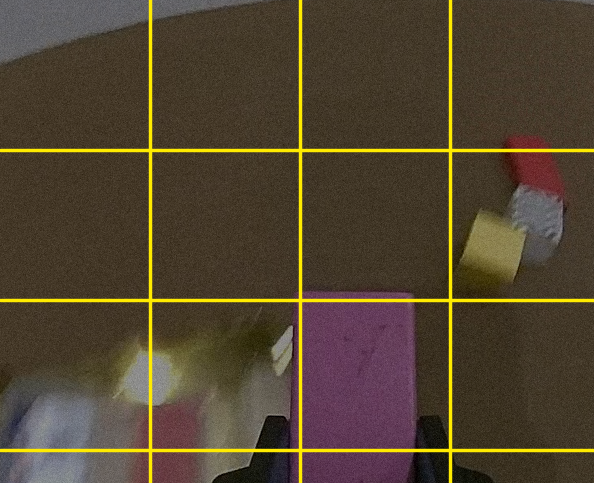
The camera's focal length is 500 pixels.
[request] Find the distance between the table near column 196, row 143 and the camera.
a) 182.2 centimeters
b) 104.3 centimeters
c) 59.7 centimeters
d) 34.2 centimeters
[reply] d
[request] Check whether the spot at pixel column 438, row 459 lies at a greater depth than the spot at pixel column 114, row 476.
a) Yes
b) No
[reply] b
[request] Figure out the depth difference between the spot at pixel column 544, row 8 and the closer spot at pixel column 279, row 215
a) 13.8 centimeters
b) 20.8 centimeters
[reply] a
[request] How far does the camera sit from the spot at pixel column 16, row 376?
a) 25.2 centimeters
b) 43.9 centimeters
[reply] a
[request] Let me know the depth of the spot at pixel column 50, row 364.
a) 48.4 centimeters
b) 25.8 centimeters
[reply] b
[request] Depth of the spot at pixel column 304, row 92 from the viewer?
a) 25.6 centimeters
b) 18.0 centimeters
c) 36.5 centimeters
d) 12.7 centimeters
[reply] c
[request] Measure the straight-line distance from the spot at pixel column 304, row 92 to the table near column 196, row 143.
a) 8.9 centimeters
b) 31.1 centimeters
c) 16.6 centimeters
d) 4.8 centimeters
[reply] a
